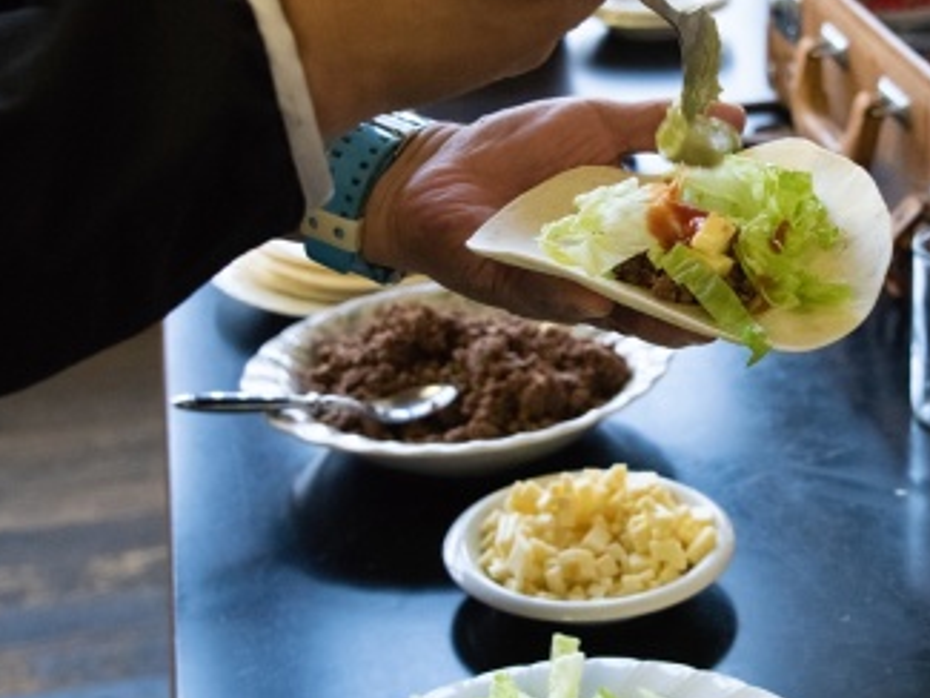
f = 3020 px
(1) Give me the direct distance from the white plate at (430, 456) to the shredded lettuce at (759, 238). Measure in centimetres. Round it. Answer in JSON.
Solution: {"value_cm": 21}
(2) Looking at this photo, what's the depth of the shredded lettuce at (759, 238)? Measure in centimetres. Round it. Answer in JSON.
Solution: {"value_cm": 123}
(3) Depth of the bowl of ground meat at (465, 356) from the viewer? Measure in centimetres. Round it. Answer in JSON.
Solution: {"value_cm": 144}
